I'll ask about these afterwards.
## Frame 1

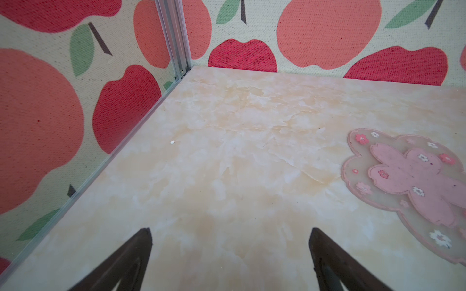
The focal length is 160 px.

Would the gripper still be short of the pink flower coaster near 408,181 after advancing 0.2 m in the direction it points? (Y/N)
N

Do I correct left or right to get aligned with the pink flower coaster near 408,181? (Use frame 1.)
Right, as far as I can tell.

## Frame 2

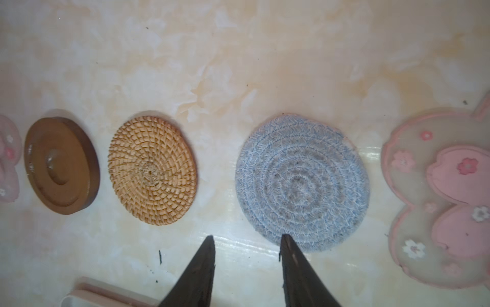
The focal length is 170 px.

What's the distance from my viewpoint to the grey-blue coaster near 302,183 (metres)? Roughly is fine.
It's roughly 0.14 m from the lens.

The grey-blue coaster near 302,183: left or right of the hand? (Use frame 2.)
For the grey-blue coaster near 302,183, it's right.

